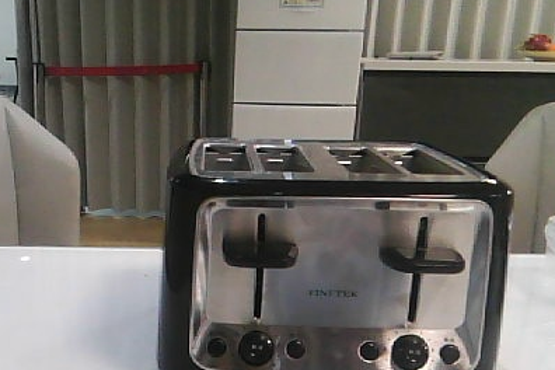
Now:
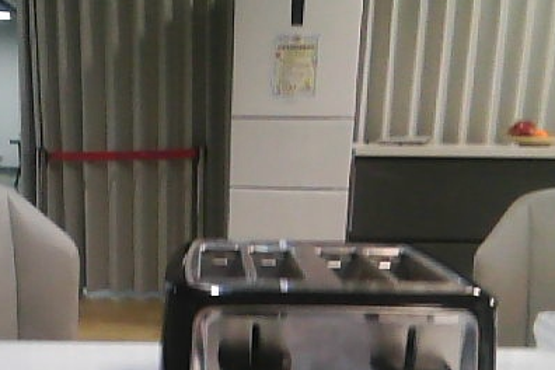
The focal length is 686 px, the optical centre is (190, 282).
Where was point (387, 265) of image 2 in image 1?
[399, 162]
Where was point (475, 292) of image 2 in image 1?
[491, 182]
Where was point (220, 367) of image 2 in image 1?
[225, 257]
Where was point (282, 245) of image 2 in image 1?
[288, 144]
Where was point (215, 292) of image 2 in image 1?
[220, 179]
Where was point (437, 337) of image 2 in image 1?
[450, 225]
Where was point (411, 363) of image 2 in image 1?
[422, 253]
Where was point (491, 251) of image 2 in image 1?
[502, 161]
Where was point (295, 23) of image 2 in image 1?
out of view
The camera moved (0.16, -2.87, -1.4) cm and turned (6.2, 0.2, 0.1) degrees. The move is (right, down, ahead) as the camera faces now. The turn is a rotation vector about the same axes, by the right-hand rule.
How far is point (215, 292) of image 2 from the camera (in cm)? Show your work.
Same point in image 1: (220, 179)
Lens distortion: small
Without the rotation = (220, 179) rotated by (-6.2, -0.2, -0.1) degrees = (217, 254)
Shift in y = 254 - 292 = -38 px
Pixels from centre = 254 - 282 = -28 px
Depth = (focal length * move down - pixels from centre * move ahead) / shift = (686 * (-2.87) - (-28) * (-1.4)) / (-38) = (-1968.82 - 39.2) / (-38) = -2008.02 / (-38) = 52.8 cm
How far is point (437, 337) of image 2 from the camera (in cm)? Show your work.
Same point in image 1: (450, 225)
Lens distortion: small
Without the rotation = (450, 225) rotated by (-6.2, -0.2, -0.1) degrees = (446, 299)
Shift in y = 299 - 337 = -38 px
Pixels from centre = 299 - 282 = 17 px
Depth = (focal length * move down - pixels from centre * move ahead) / shift = (686 * (-2.87) - 17 * (-1.4)) / (-38) = (-1968.82 - (-23.8)) / (-38) = -1945.02 / (-38) = 51.2 cm
